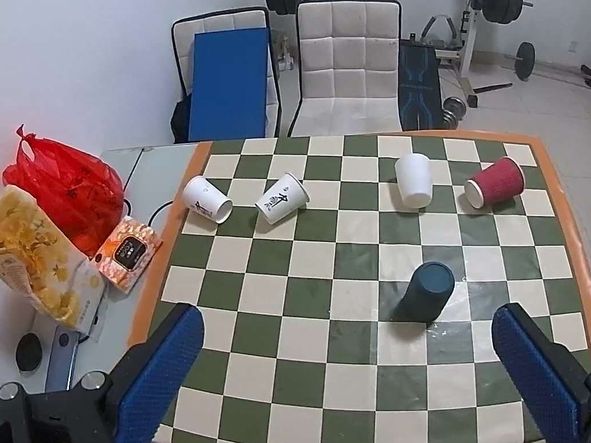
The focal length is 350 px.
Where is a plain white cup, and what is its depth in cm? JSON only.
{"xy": [415, 173], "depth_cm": 67.3}
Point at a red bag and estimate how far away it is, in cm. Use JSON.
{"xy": [73, 187], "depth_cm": 56.5}
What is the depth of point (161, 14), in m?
1.060
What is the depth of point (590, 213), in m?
1.574
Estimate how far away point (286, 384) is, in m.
0.495
